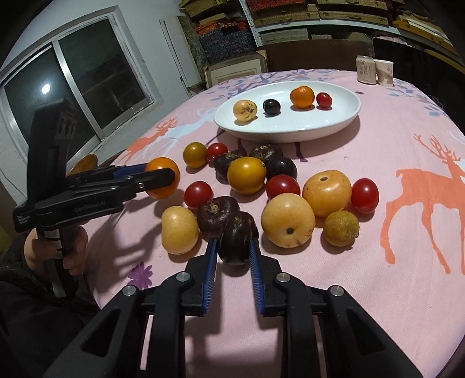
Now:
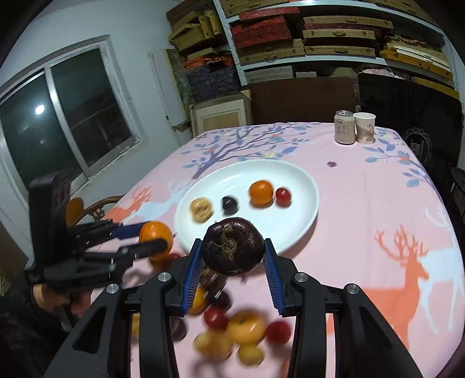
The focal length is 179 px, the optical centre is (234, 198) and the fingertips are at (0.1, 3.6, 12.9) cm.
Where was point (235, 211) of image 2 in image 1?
[277, 113]
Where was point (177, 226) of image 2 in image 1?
[219, 125]
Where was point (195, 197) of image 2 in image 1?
[239, 100]
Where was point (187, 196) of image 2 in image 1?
[226, 105]
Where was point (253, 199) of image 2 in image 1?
[295, 102]
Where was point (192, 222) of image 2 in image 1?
[235, 123]
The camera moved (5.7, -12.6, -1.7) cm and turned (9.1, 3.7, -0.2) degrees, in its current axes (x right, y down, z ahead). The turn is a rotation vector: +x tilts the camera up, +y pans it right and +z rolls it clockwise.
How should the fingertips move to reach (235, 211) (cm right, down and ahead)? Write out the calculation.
Match in image 1: (277, 113)
Lens distortion: too large to triangulate
Estimated depth ≈ 33.1 cm
Right of the camera = (x - centre x) × depth / focal length = (235 - 234) × 33.1 / 179 = 0.2 cm
Down from the camera = (y - centre y) × depth / focal length = (211 - 198) × 33.1 / 179 = 2.4 cm
Offset = (right, down, depth) - fingertips = (0.2, 2.4, 33.1) - (0.1, 3.6, 12.9) = (0.1, -1.2, 20.2) cm
Between the fingers? no
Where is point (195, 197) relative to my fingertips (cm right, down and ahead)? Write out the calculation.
Match in image 1: (239, 100)
Lens distortion: too large to triangulate
Estimated depth ≈ 37.5 cm
Right of the camera = (x - centre x) × depth / focal length = (195 - 234) × 37.5 / 179 = -8.2 cm
Down from the camera = (y - centre y) × depth / focal length = (197 - 198) × 37.5 / 179 = -0.2 cm
Offset = (right, down, depth) - fingertips = (-8.2, -0.2, 37.5) - (0.1, 3.6, 12.9) = (-8.3, -3.8, 24.6) cm
Between the fingers? no
